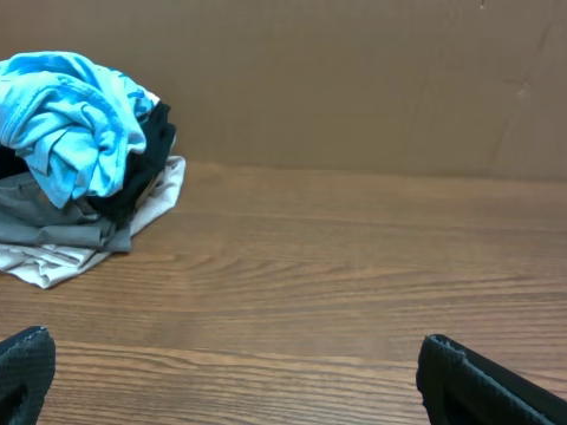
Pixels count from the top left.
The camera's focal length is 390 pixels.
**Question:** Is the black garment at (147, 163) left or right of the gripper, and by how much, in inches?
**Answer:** 3.9 in to the left.

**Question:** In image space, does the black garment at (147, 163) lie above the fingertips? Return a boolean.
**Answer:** True.

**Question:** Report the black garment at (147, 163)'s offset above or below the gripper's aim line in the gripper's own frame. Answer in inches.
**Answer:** It's 2.4 in down in the gripper's frame.

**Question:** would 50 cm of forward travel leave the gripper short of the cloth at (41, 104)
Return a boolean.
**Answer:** False

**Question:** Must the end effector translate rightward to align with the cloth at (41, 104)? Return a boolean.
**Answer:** False

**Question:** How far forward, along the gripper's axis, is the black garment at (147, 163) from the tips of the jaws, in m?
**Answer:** That'd be 0.321 m.

